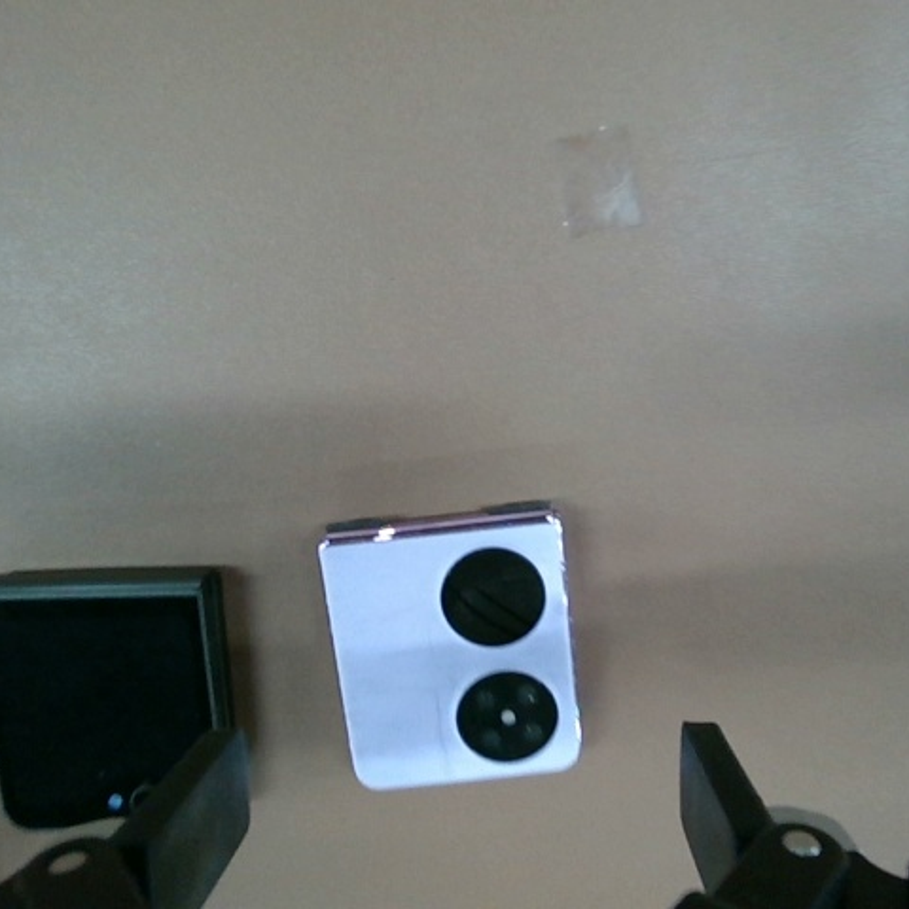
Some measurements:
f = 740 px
[request] Is 'go right' good advice for getting the gripper to the small black flip phone located at column 93, row 694, judging by the camera view?
[reply] No.
[request] From the viewpoint of someone standing in front of the camera but facing away from the lens, on which side, right or left, does the small black flip phone located at column 93, row 694 sit relative to the pale-lilac flip phone located at column 451, row 646?
[reply] Left.
